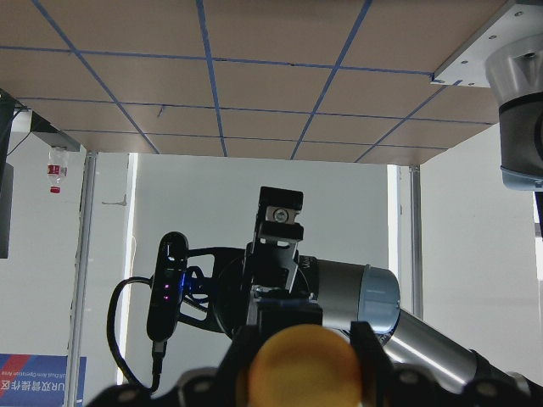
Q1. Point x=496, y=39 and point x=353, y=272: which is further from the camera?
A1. Point x=496, y=39

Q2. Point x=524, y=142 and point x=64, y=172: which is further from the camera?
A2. Point x=64, y=172

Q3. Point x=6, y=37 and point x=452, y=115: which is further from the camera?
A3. Point x=452, y=115

